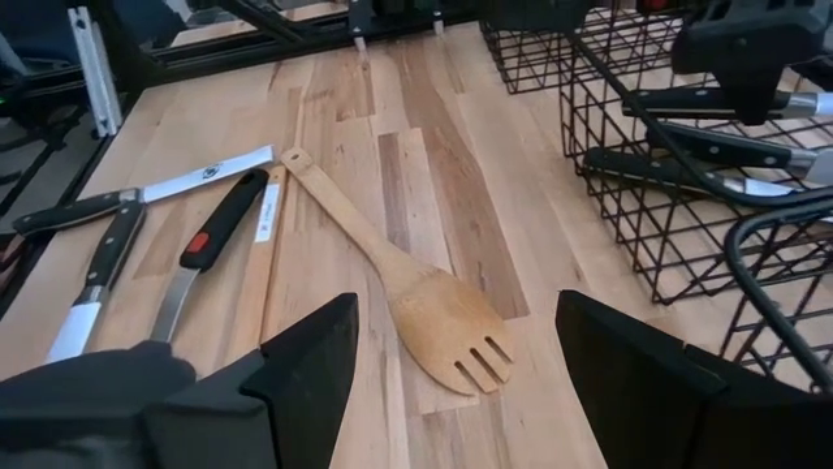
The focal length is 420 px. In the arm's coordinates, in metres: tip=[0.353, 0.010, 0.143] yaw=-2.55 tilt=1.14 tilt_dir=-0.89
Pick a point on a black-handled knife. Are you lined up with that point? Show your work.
Black-handled knife: at (716, 147)
Where the gripper would land if it went straight down: below the picture
Error right in the picture ~ 0.193 m
Error up in the picture ~ 0.212 m
Picture right, in the arm's axes = (cos(yaw), sin(yaw)) = (cos(-2.55), sin(-2.55)) = (-0.830, -0.558)
Picture up, in the arm's axes = (-sin(yaw), cos(yaw)) = (0.558, -0.830)
Move = error right * picture right + error up * picture up = 0.193 * (-0.830, -0.558) + 0.212 * (0.558, -0.830) = (-0.042, -0.284) m
Goal = tip + move = (0.353, 0.010) + (-0.042, -0.284) = (0.311, -0.274) m
Distance to move = sqrt((-0.042)**2 + (-0.284)**2) = 0.287 m
Lined up (within 0.02 m)? 0.287 >= 0.02, so no
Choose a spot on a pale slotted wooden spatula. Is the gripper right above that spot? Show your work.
Pale slotted wooden spatula: at (449, 325)
Where the gripper would land if it went straight down: below the picture
Error right in the picture ~ -0.020 m
Error up in the picture ~ 0.085 m
Picture right, in the arm's axes = (cos(yaw), sin(yaw)) = (cos(-2.55), sin(-2.55)) = (-0.830, -0.558)
Picture up, in the arm's axes = (-sin(yaw), cos(yaw)) = (0.558, -0.830)
Move = error right * picture right + error up * picture up = -0.020 * (-0.830, -0.558) + 0.085 * (0.558, -0.830) = (0.064, -0.059) m
Goal = tip + move = (0.353, 0.010) + (0.064, -0.059) = (0.417, -0.049) m
Distance to move = sqrt(0.064**2 + (-0.059)**2) = 0.087 m
Lined up (within 0.02 m)? 0.087 >= 0.02, so no
